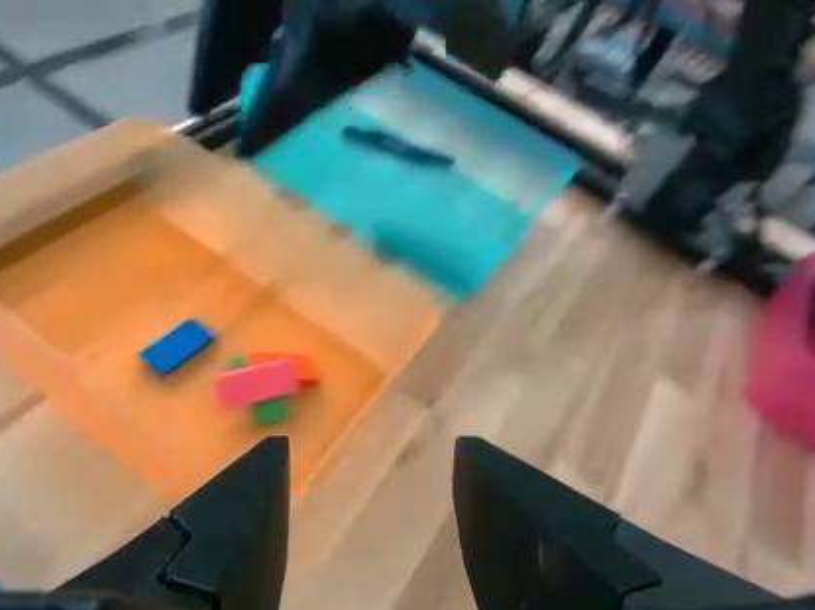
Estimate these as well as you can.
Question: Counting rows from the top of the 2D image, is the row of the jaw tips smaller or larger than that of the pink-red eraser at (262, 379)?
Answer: larger

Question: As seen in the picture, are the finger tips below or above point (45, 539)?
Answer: above

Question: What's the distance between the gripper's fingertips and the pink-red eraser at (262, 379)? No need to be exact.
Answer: 11 inches

